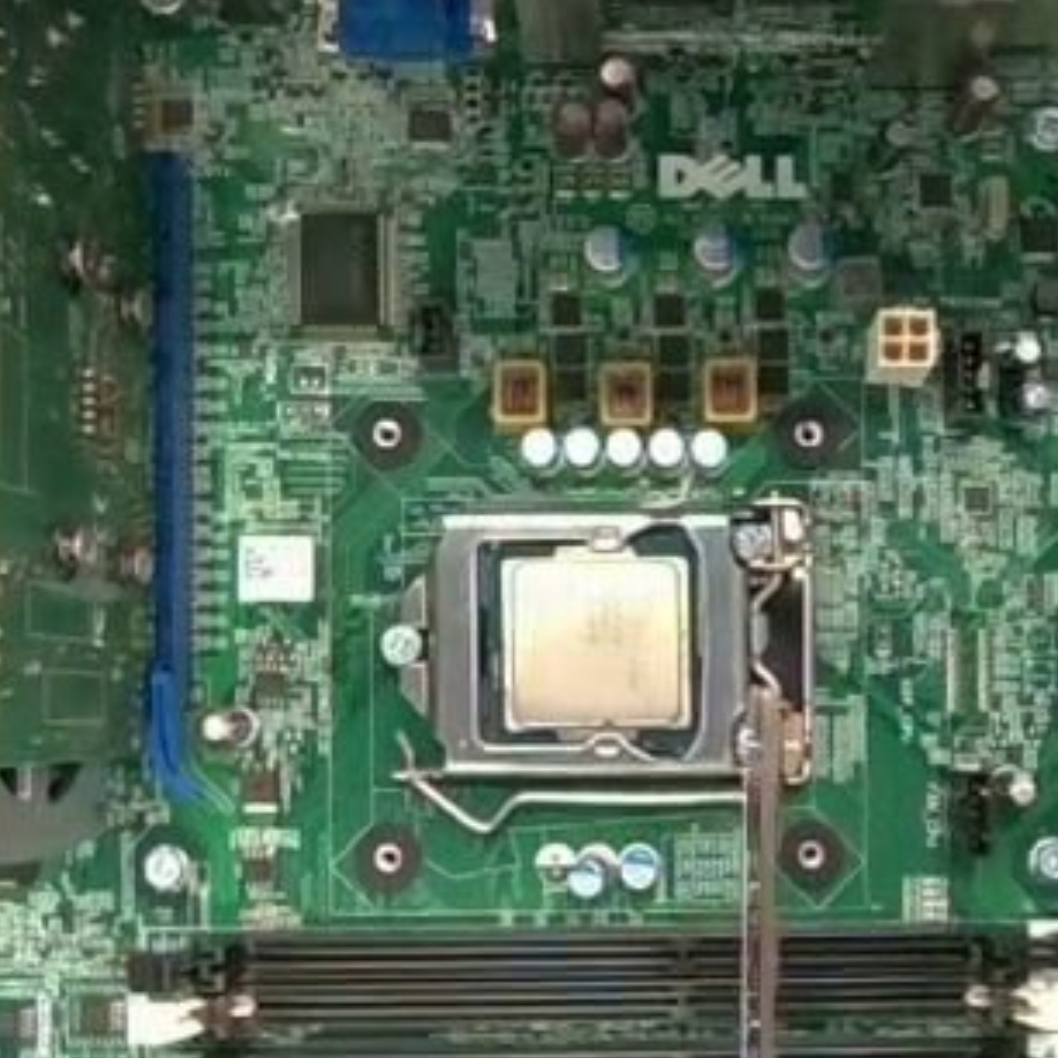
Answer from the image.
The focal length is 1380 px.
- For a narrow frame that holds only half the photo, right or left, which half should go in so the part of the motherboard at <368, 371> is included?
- Left.
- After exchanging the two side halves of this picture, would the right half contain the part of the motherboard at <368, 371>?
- Yes.
